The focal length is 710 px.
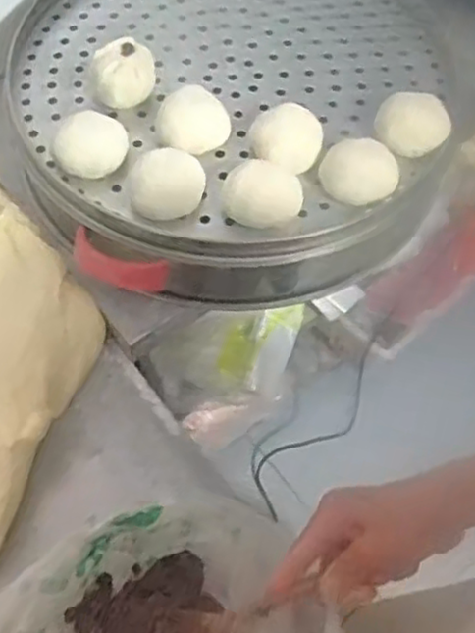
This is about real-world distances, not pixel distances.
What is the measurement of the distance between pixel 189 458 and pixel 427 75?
1.634 feet

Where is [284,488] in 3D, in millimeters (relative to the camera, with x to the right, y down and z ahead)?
(89, 338, 1414)

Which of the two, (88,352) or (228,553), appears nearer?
(228,553)

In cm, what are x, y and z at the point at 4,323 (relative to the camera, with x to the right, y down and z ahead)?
(-21.6, 0.6, 63.9)

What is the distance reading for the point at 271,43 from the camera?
0.797m

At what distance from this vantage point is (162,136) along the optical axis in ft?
2.306

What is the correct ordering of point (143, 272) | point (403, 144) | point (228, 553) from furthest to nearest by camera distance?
1. point (403, 144)
2. point (143, 272)
3. point (228, 553)

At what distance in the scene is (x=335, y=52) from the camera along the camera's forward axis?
0.807 m

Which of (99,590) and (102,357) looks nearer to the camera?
(99,590)

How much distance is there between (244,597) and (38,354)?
0.278 m

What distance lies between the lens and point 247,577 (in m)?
0.560

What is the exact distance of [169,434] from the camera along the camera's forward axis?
687 mm

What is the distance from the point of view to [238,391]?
40.00 inches

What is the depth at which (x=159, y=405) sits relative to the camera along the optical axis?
0.702 meters

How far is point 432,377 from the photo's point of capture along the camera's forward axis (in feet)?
6.441

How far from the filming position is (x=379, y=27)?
2.711 ft

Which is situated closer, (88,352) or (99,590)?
(99,590)

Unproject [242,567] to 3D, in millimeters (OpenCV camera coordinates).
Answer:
(3, 197, 561)

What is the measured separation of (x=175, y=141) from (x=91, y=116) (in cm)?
8.6

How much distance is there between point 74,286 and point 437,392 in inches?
58.67

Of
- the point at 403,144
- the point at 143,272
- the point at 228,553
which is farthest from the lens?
the point at 403,144

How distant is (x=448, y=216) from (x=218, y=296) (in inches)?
27.24

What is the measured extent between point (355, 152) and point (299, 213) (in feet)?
0.266
